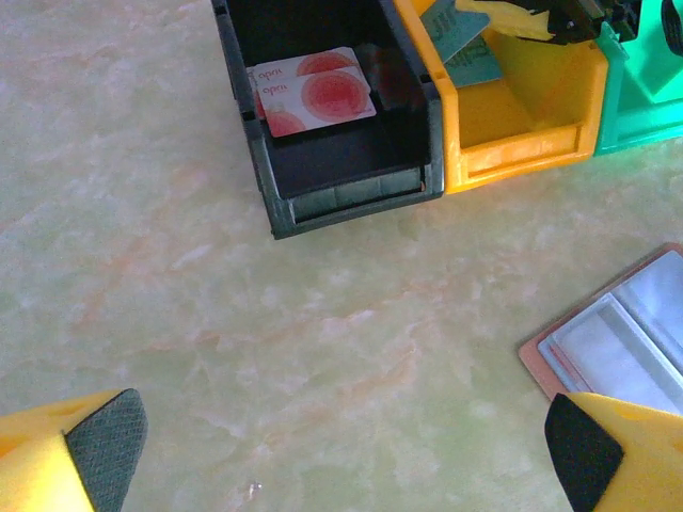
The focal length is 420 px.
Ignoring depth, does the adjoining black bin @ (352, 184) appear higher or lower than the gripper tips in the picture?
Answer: higher
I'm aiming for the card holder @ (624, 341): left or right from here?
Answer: right
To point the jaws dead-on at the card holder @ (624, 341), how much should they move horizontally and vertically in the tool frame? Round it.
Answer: 18 cm right; 11 cm down
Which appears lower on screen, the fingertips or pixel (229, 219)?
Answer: the fingertips
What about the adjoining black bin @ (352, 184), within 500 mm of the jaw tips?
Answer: yes
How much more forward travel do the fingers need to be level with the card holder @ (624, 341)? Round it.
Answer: 15 cm
